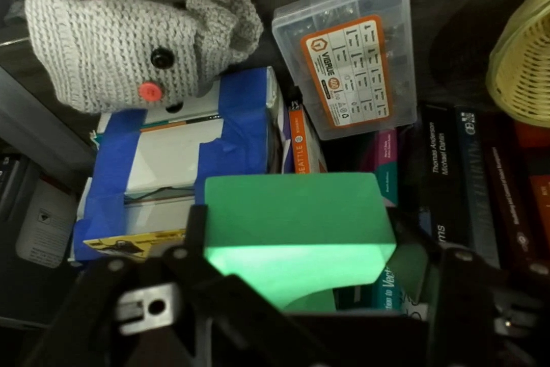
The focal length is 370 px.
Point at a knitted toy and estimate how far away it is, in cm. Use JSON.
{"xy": [119, 56], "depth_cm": 28.7}
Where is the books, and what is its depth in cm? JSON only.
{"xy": [443, 153], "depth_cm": 36.0}
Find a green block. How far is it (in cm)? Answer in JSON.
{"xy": [301, 214], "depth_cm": 14.6}
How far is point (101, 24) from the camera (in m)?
0.278
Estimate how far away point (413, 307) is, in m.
0.316
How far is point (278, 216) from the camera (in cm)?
14.6
